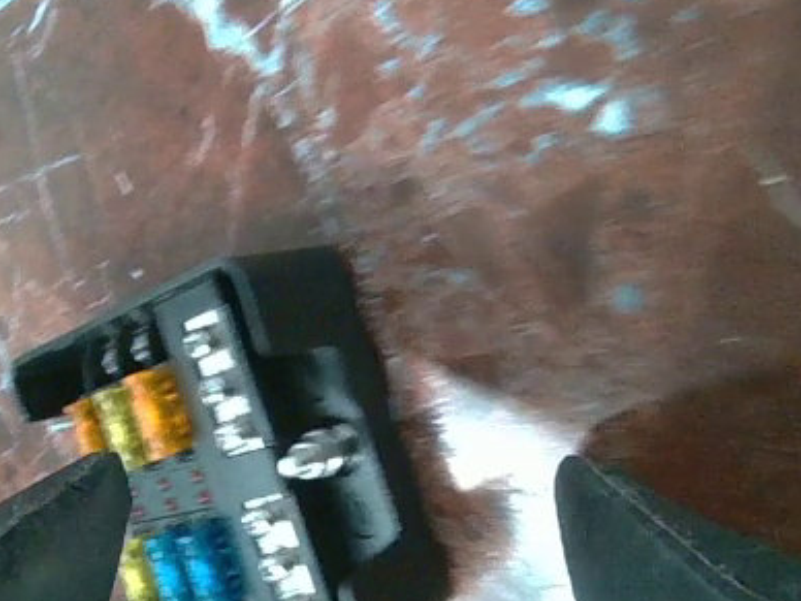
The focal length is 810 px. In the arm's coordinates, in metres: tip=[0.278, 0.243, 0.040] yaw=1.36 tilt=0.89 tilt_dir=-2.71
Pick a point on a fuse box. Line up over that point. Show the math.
Fuse box: at (283, 560)
Going straight down, the gripper lands at: (370, 447)
Error right in the image ≈ -0.012 m
Error up in the image ≈ -0.023 m
Image right, in the arm's axes = (cos(yaw), sin(yaw)) = (cos(1.36), sin(1.36)) = (0.209, 0.978)
Image up, in the arm's axes = (-sin(yaw), cos(yaw)) = (-0.978, 0.209)
Move = error right × image right + error up × image up = -0.012 × (0.209, 0.978) + (-0.023) × (-0.978, 0.209) = (0.020, -0.017) m
Goal = tip + move = (0.278, 0.243) + (0.020, -0.017) = (0.298, 0.226) m
Length of the move = √(0.020² + (-0.017)²) = 0.026 m
Already lined up (within 0.02 m)? 0.026 ≥ 0.02, so no
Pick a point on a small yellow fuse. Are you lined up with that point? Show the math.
Small yellow fuse: at (137, 571)
Going straight down, the gripper lands at: (370, 447)
Error right in the image ≈ -0.053 m
Error up in the image ≈ -0.035 m
Image right, in the arm's axes = (cos(yaw), sin(yaw)) = (cos(1.36), sin(1.36)) = (0.209, 0.978)
Image up, in the arm's axes = (-sin(yaw), cos(yaw)) = (-0.978, 0.209)
Move = error right × image right + error up × image up = -0.053 × (0.209, 0.978) + (-0.035) × (-0.978, 0.209) = (0.023, -0.059) m
Goal = tip + move = (0.278, 0.243) + (0.023, -0.059) = (0.301, 0.184) m
Length of the move = √(0.023² + (-0.059)²) = 0.063 m
Lined up (within 0.02 m)? 0.063 ≥ 0.02, so no
